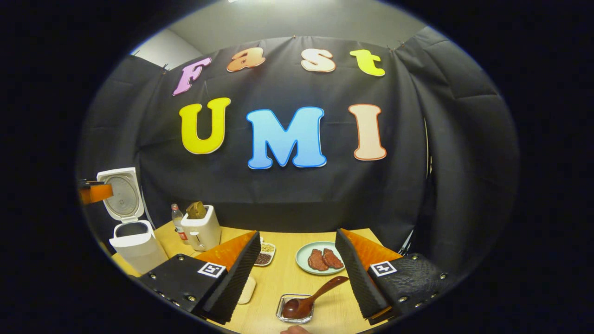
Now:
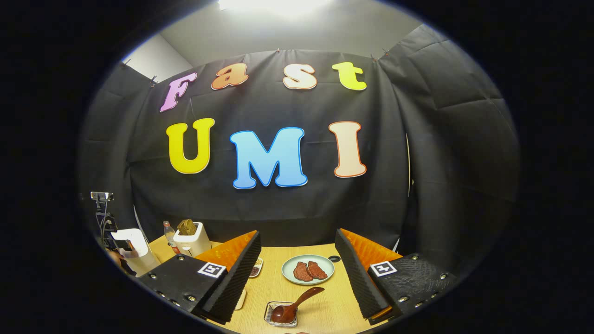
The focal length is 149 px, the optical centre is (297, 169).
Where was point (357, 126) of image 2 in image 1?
[377, 109]
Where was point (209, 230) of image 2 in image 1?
[220, 213]
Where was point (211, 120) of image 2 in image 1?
[227, 100]
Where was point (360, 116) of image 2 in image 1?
[379, 101]
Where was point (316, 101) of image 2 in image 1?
[335, 84]
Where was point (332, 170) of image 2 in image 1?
[352, 151]
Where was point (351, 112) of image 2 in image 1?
[371, 96]
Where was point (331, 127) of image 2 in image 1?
[351, 109]
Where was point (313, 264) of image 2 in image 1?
[329, 252]
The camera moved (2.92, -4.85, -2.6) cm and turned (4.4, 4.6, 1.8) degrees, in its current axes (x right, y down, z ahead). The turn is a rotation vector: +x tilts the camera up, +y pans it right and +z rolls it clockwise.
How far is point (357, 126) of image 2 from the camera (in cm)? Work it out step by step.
Match in image 1: (377, 109)
Lens distortion: too large to triangulate
Depth ≈ 68.9 cm
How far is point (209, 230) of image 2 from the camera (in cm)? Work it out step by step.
Match in image 1: (220, 213)
Lens distortion: too large to triangulate
Depth ≈ 63.4 cm
